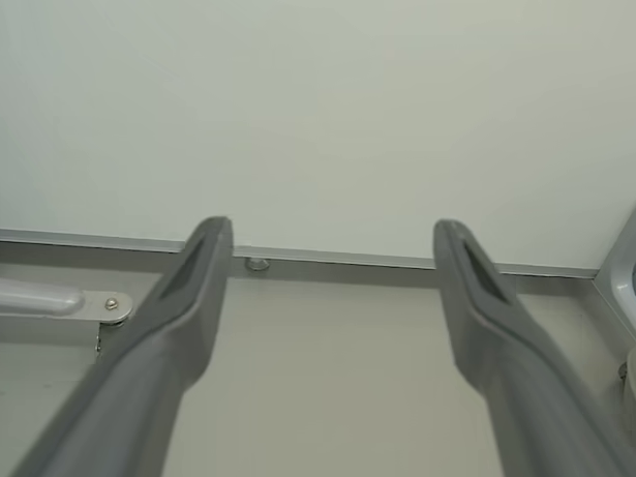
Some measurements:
Question: the depth at pixel [181, 457]?
Answer: 56.3 cm.

Question: the depth at pixel [28, 228]?
Answer: 70.3 cm.

Question: the depth at pixel [169, 95]?
Answer: 60.3 cm.

Question: the depth at pixel [506, 251]?
Answer: 78.2 cm.

Question: the depth at pixel [124, 296]?
Answer: 64.4 cm.

Question: the depth at pixel [520, 218]?
Answer: 74.6 cm.

Question: Depth to pixel [100, 75], please.
Answer: 58.3 cm.

